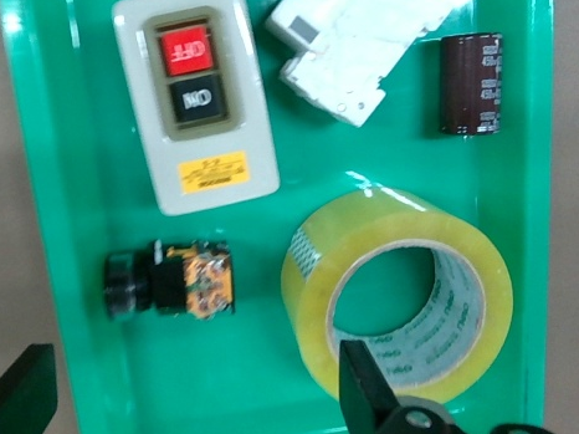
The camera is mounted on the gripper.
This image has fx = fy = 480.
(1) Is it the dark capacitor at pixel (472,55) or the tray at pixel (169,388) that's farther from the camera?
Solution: tray
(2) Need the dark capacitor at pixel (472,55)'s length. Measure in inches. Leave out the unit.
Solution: 2.0
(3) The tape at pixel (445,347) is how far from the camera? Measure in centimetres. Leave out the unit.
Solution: 25.8
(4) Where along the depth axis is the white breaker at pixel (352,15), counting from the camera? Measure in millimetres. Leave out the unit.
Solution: 221
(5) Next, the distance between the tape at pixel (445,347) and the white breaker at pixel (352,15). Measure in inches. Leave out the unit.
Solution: 7.1
